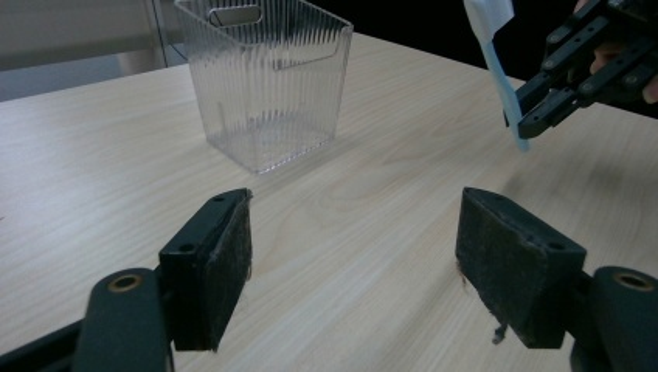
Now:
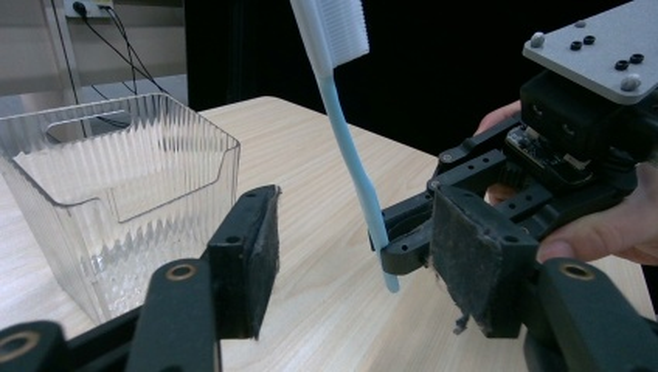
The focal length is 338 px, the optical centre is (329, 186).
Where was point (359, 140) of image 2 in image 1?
[433, 66]
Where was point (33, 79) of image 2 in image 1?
[131, 39]
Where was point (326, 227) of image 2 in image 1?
[412, 122]
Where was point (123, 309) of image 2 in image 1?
[266, 150]
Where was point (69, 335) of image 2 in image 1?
[227, 171]
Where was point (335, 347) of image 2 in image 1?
[429, 195]
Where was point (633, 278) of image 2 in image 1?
out of view
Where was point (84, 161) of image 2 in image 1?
hidden
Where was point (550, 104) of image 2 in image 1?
moved
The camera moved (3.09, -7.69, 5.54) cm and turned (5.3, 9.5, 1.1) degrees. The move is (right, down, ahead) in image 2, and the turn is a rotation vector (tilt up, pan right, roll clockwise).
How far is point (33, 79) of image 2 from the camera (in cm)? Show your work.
Match in image 1: (131, 39)
Lens distortion: small
With the camera's turn undone = (131, 39) rotated by (-5.3, -9.5, -1.1) degrees = (54, 64)
Shift in x = 54 - 33 = 21 px
Pixels from centre = 54 - 329 = -275 px
Depth = (focal length × move right - pixels from centre × move ahead) / shift = (338 × 3.09 - (-275) × 5.54) / 21 = (1044.42 - (-1523.5)) / 21 = 2567.92 / 21 = 122.3 cm
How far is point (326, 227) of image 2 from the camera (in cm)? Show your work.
Match in image 1: (412, 122)
Lens distortion: small
With the camera's turn undone = (412, 122) rotated by (-5.3, -9.5, -1.1) degrees = (353, 154)
Shift in y = 154 - 227 = -73 px
Pixels from centre = 154 - 186 = -32 px
Depth = (focal length × move down - pixels from centre × move ahead) / shift = (338 × (-7.69) - (-32) × 5.54) / (-73) = (-2599.22 - (-177.28)) / (-73) = -2421.94 / (-73) = 33.2 cm
